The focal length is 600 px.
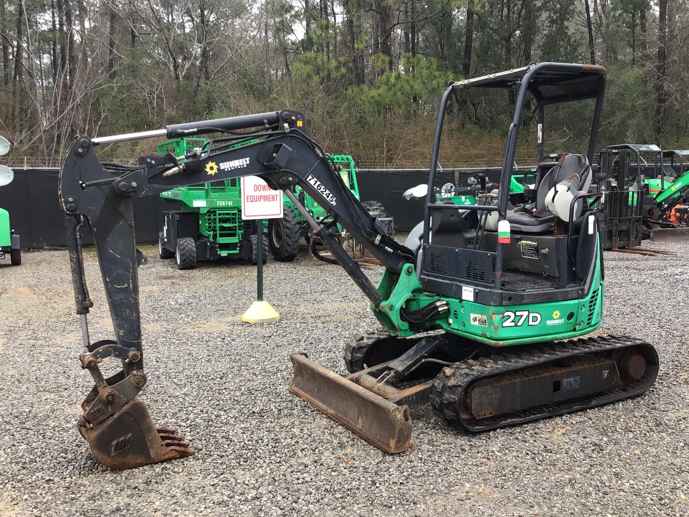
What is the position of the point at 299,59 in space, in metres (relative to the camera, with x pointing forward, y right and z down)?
(22.23, -1.69, -7.40)

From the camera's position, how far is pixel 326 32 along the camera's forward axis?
20.9 m

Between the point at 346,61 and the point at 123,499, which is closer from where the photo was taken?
the point at 123,499

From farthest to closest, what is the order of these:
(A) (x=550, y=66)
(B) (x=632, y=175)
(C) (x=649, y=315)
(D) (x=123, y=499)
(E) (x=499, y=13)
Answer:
(E) (x=499, y=13), (B) (x=632, y=175), (C) (x=649, y=315), (A) (x=550, y=66), (D) (x=123, y=499)

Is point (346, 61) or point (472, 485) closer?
point (472, 485)

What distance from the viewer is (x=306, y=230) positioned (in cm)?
1331

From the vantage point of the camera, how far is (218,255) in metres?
12.3

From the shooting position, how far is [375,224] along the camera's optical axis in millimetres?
4906

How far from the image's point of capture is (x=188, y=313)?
8.41 metres

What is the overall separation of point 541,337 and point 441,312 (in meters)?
0.79

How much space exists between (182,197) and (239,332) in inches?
210

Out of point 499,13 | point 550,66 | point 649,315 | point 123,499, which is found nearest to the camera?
point 123,499

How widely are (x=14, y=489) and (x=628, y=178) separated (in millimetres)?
14984

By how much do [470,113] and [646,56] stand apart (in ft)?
35.3

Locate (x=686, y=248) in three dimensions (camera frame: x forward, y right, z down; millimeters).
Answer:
(15062, 8608, -258)

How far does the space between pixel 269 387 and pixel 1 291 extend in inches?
275

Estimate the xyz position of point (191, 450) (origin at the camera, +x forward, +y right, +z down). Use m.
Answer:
(4.08, -1.04, 1.31)

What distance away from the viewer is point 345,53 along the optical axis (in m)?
22.8

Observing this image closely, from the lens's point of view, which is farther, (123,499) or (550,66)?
(550,66)

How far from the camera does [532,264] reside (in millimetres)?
5074

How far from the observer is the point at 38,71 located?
1142 inches

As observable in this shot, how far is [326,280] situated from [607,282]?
4922 mm

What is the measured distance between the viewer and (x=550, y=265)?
4.89m
